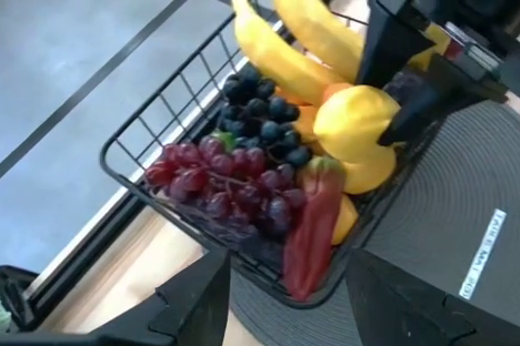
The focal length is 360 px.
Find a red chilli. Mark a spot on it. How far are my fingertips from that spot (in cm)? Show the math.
Where the fingertips would meet: pixel (295, 266), depth ≈ 11.0 cm
Red chilli: pixel (310, 226), depth ≈ 29.6 cm
Forward = object depth - fingertip depth = 29.6 - 11.0 = 18.6 cm
Right of the fingertips ≈ 2.9 cm
Down from the fingertips ≈ 0.0 cm
Distance = sqrt(forward^2 + right^2 + down^2) = sqrt(18.6^2 + 2.9^2 + 0.0^2) = 18.8 cm
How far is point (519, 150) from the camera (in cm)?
36.9
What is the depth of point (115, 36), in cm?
186.4
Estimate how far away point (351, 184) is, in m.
0.32
